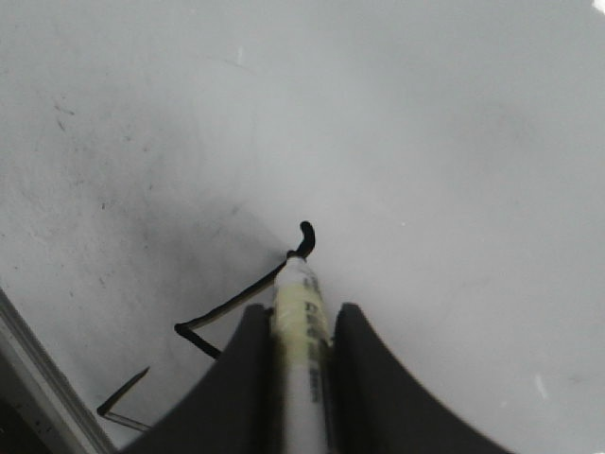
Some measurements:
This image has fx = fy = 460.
- the marker at (x=301, y=359) camera range: 105 mm
- the point at (x=285, y=235) distance to camera: 179 mm
- the point at (x=224, y=276) distance to camera: 189 mm
